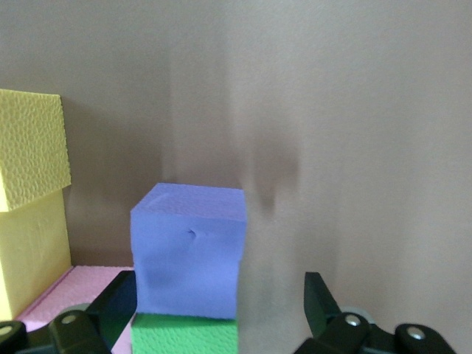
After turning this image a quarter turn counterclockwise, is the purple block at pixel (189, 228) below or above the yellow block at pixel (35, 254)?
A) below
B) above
B
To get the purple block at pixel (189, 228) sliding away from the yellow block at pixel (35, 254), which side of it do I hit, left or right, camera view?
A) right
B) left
B
